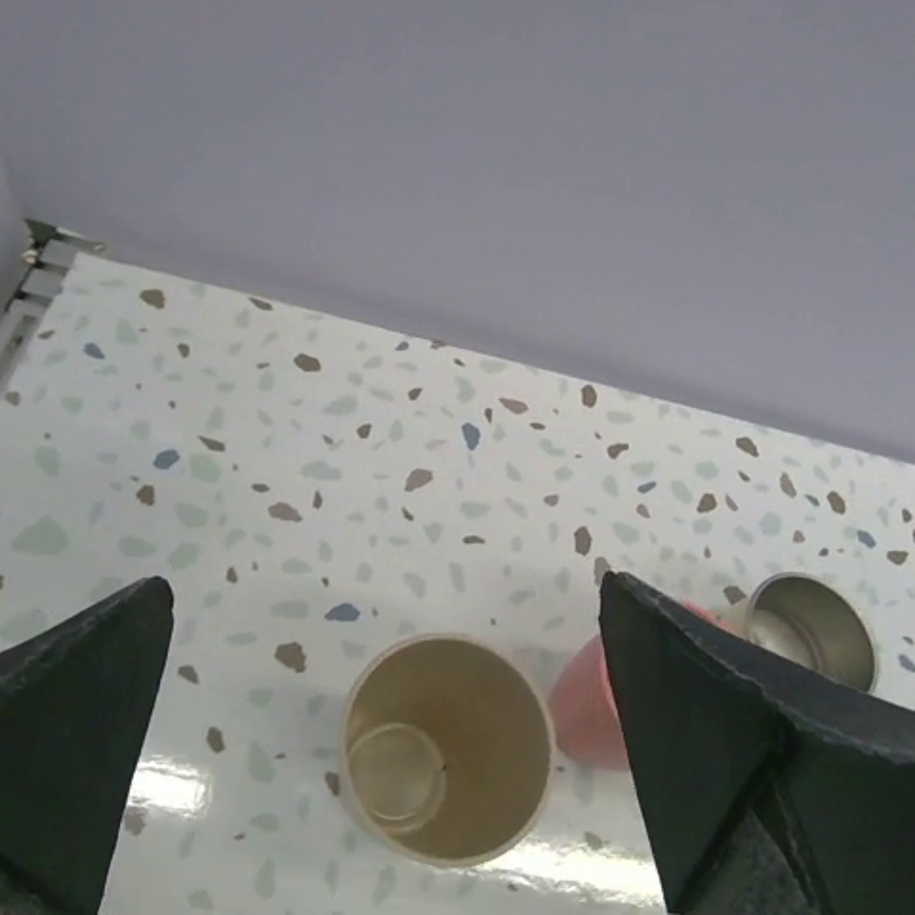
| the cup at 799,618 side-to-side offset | right: 23.2 cm |
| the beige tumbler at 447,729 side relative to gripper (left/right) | right |
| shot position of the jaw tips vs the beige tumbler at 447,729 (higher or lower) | higher |
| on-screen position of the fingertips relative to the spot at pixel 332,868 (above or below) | above |
